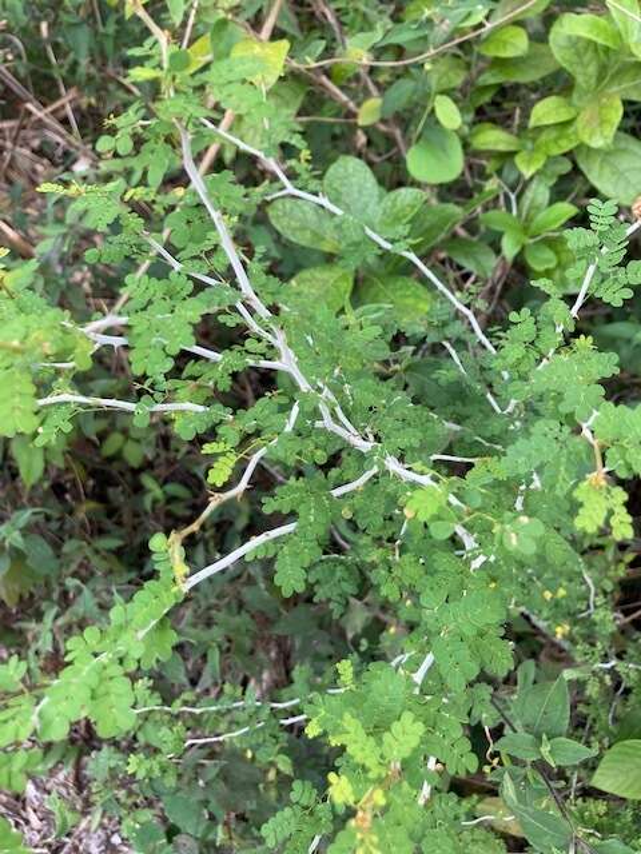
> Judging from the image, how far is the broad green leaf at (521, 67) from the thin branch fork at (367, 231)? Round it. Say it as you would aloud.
Twenty-three centimetres
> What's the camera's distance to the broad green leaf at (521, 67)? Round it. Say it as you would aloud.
One hundred eight centimetres
